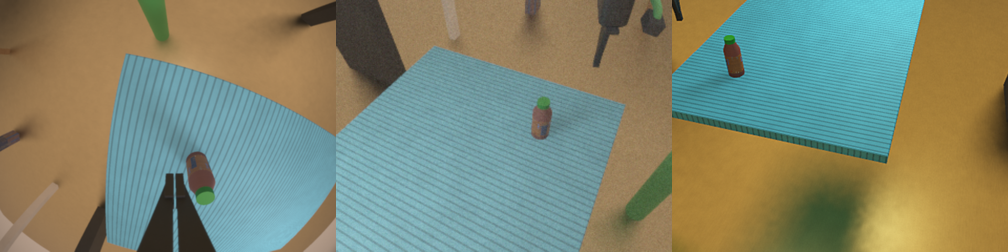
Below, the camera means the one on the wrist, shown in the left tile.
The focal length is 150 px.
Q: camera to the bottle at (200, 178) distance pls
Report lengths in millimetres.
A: About 231 mm.
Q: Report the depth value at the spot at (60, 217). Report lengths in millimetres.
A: About 1439 mm.
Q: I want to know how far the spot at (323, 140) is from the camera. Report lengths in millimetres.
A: About 293 mm.
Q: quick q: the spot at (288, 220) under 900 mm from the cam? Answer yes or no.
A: Yes.
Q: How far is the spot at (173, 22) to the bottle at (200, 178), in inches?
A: About 36.2 in.
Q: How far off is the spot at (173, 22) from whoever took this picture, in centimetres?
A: About 79.2 cm.
